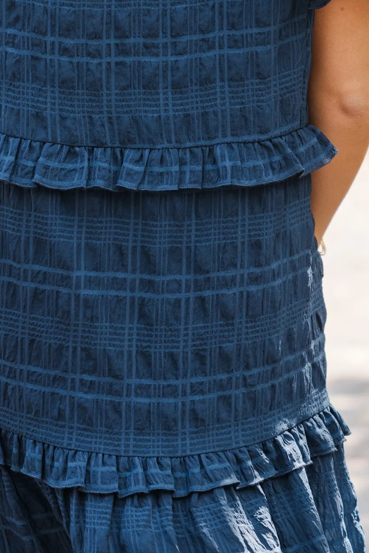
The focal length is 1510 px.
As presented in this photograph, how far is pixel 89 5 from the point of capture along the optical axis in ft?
5.52

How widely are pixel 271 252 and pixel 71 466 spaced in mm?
343

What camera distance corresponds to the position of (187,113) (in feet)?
5.60

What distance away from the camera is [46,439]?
1.77 meters

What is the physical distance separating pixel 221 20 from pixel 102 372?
0.43 metres

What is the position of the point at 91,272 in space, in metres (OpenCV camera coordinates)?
(-0.11, 0.00, 1.73)

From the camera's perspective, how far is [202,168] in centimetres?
171

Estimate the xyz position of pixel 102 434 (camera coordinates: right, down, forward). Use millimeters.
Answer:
(-95, 183, 1753)

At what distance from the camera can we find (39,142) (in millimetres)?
1732

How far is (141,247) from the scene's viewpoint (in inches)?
67.9

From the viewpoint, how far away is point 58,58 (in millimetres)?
1702

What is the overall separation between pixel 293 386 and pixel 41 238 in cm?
37

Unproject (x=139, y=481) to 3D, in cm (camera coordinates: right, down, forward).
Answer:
(-5, 23, 173)

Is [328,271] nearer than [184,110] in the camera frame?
No

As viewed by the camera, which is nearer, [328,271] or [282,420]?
[282,420]

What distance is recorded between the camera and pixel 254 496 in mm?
1771

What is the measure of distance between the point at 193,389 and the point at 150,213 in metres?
0.21

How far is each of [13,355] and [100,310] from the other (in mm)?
125

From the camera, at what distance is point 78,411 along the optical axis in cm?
176

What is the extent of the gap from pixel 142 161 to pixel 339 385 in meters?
3.67
